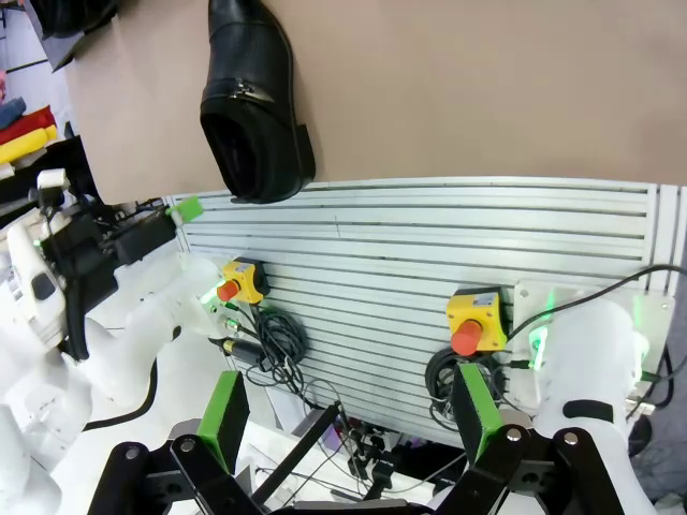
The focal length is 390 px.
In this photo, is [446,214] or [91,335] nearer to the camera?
[446,214]

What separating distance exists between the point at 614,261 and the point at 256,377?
2.969ft

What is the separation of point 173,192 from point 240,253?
0.242 metres

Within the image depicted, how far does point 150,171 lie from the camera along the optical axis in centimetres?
64.5

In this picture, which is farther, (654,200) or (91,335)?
(91,335)

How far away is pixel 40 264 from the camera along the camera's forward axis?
268mm

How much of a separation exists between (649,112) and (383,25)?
0.257 metres

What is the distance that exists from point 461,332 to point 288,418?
2.415 feet

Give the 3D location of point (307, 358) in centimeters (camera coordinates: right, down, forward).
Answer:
(-8.3, 21.9, 89.2)

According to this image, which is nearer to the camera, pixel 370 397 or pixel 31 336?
pixel 31 336

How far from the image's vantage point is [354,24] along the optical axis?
13.34 inches

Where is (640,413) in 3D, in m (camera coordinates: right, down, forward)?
(0.479, 0.239, 0.464)

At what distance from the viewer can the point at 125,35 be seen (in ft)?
1.707

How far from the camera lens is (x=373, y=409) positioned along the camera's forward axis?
2.803 feet

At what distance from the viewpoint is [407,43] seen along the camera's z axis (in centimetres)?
32.4

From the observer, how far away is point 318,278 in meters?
0.745

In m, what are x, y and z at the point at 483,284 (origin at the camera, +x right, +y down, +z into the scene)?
(0.210, 0.029, 0.557)

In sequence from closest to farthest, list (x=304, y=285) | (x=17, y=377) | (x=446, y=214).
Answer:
(x=17, y=377), (x=446, y=214), (x=304, y=285)

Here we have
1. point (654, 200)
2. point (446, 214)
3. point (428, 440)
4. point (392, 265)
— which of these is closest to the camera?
point (654, 200)

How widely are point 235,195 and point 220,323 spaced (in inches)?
21.59

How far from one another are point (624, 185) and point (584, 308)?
0.557ft

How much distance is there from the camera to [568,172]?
303 mm

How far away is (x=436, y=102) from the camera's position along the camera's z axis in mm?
340
